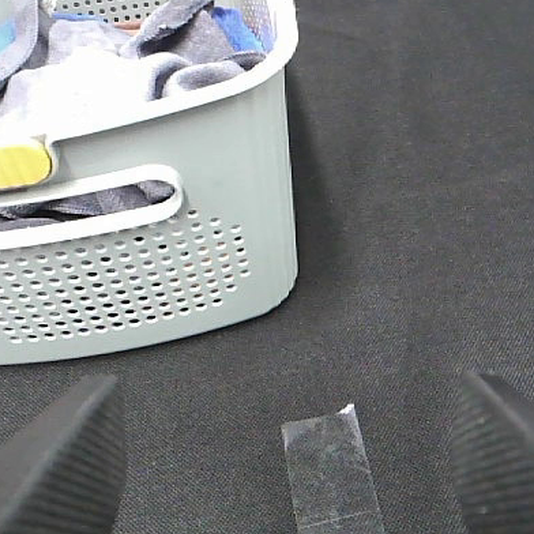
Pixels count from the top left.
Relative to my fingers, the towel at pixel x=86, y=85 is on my left.
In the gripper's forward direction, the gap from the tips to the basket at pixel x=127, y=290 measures 24.4 cm.
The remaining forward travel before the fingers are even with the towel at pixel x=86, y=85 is 33.6 cm.
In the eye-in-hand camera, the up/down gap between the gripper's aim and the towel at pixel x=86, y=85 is 1.6 cm up.
